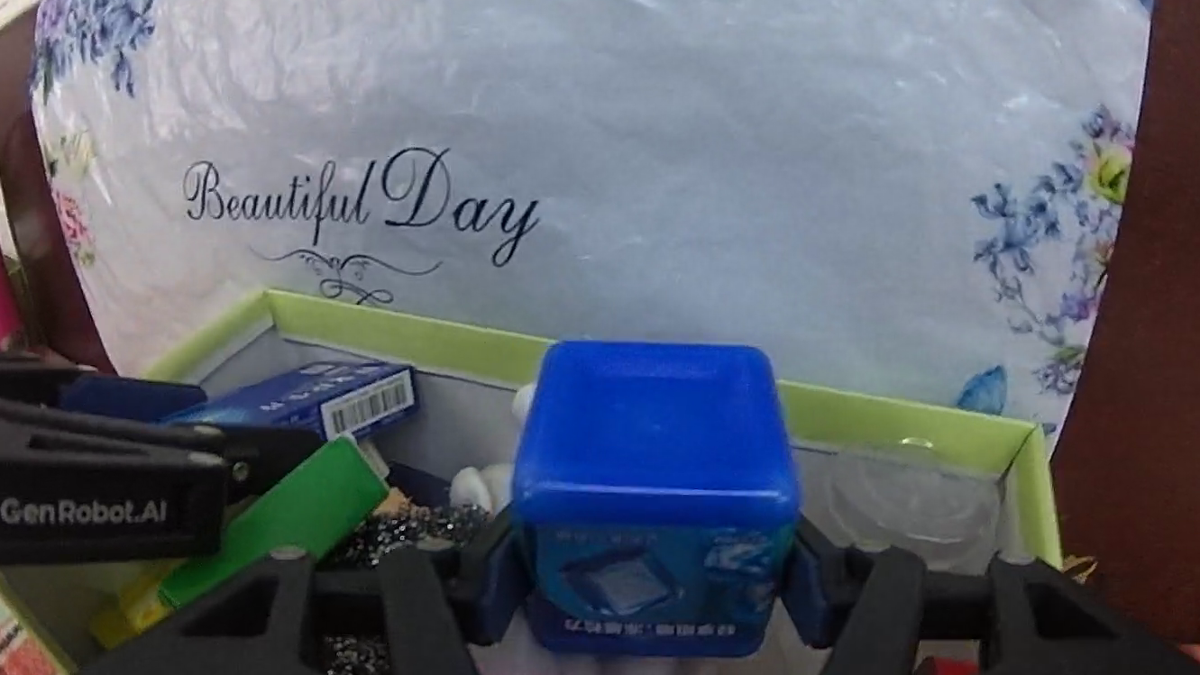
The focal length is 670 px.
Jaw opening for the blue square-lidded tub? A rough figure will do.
To grasp the blue square-lidded tub, the gripper must open about 5 centimeters.
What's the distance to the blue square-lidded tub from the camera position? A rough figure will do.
The z-distance from the camera to the blue square-lidded tub is 10 centimeters.
